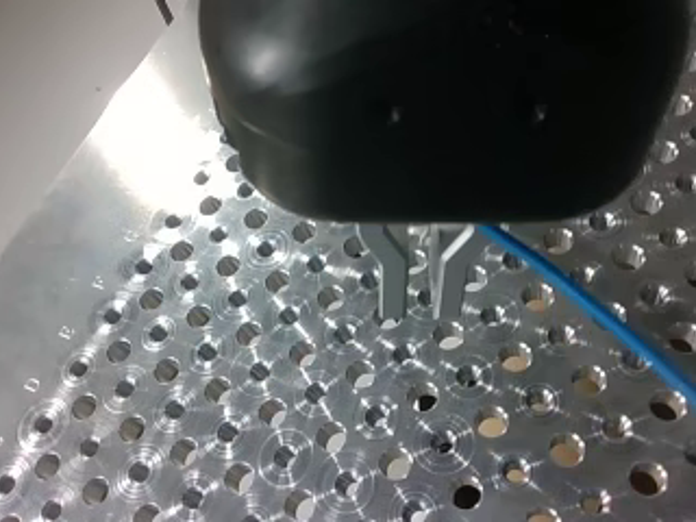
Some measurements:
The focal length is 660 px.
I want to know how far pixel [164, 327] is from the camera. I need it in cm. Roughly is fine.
22 cm
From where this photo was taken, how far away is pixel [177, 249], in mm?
235 mm
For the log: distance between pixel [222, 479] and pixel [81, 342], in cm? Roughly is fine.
7 cm
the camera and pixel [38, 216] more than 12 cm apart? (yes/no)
Yes
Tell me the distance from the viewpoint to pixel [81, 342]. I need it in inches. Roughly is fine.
9 in
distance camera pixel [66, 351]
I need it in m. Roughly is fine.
0.22 m
